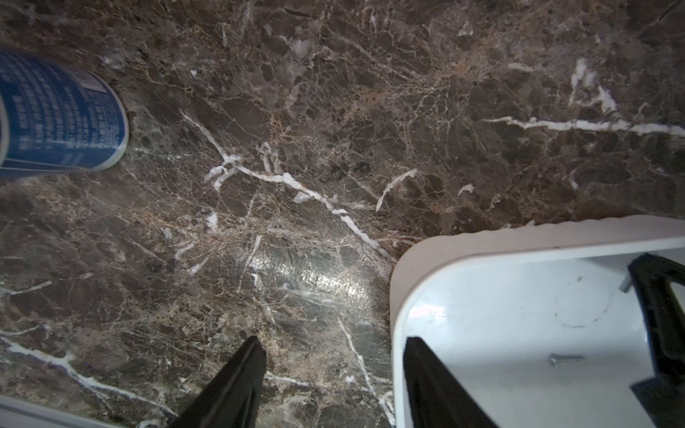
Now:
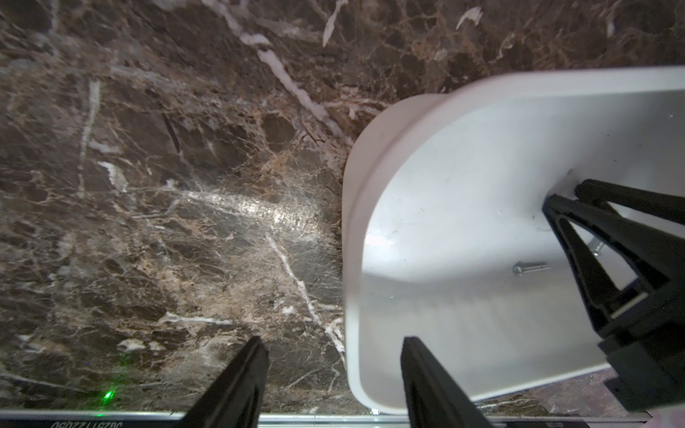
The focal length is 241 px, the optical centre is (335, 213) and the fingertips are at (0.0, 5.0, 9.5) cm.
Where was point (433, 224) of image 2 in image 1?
[463, 317]
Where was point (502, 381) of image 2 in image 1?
out of view
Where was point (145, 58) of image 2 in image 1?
[284, 223]
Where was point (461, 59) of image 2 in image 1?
[464, 210]
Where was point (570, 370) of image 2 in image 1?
out of view
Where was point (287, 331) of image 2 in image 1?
[348, 398]
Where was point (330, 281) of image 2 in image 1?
[382, 357]
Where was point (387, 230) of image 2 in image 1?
[425, 320]
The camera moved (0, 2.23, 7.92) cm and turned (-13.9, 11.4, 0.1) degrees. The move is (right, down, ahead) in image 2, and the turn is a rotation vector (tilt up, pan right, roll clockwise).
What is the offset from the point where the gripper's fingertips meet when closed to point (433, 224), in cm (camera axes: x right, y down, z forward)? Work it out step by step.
In image 1: (463, 317)
Lens distortion: small
With the camera's turn undone = (463, 317) rotated by (13.9, -11.4, -0.1) degrees = (401, 248)
Disparity in x = 401 - 433 = -32 px
Pixels from centre = 401 - 335 = 66 px
Depth = (focal length * move right - pixels from centre * move ahead) / disparity = (241 * 0 - 66 * 7.92) / (-32) = (0 - 522.72) / (-32) = -522.72 / (-32) = 16.3 cm
Right of the camera = (x - centre x) * depth / focal length = (433 - 335) * 16.3 / 241 = 6.6 cm
Down from the camera = (y - centre y) * depth / focal length = (224 - 213) * 16.3 / 241 = 0.7 cm
Offset = (right, down, depth) - fingertips = (6.6, 0.7, 16.3) - (0.0, 5.0, 9.5) = (6.6, -4.3, 6.8) cm
Would the fingertips close on that exact spot? no
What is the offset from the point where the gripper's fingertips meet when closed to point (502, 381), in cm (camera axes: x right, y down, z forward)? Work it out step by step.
In image 1: out of view, so can't triangulate
Estimated depth ~ 15.3 cm
Right of the camera ~ 10.7 cm
Down from the camera ~ 10.0 cm
Offset = (right, down, depth) - fingertips = (10.7, 10.0, 15.3) - (0.0, 5.0, 9.5) = (10.7, 5.0, 5.8) cm
Would the fingertips close on that exact spot? no
